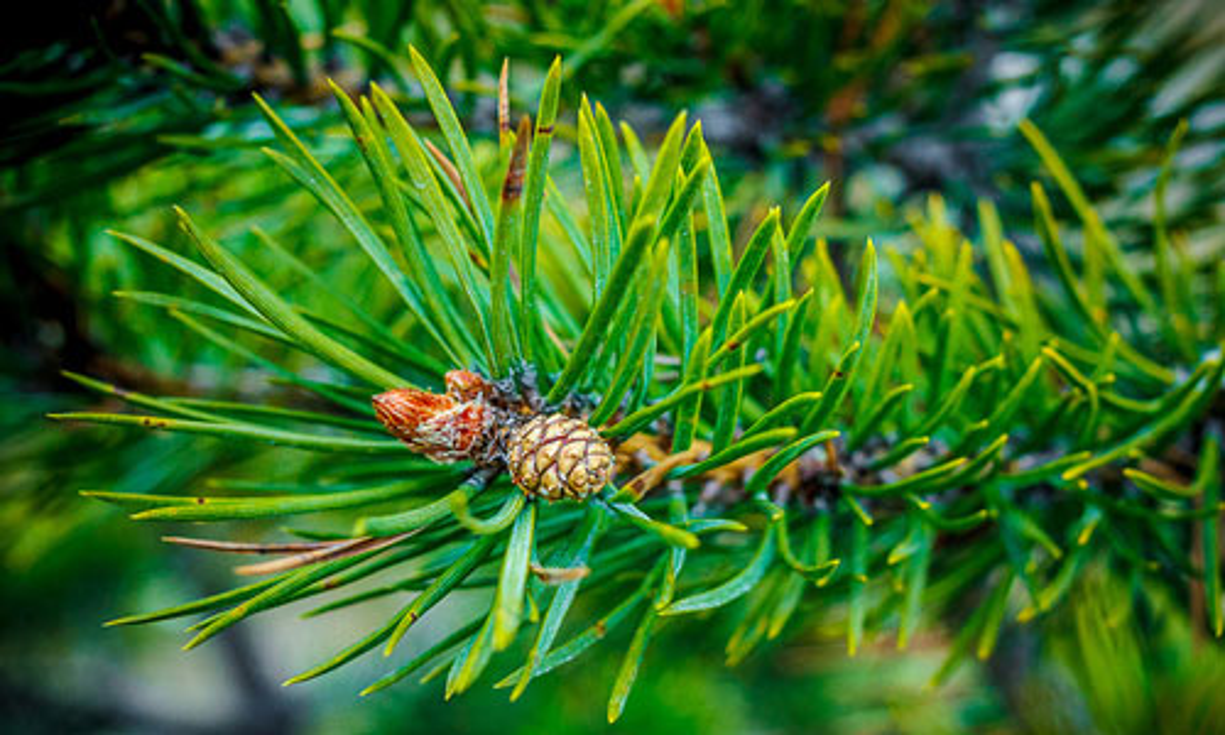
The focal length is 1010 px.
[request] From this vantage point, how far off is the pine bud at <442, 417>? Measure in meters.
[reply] 0.094 meters.
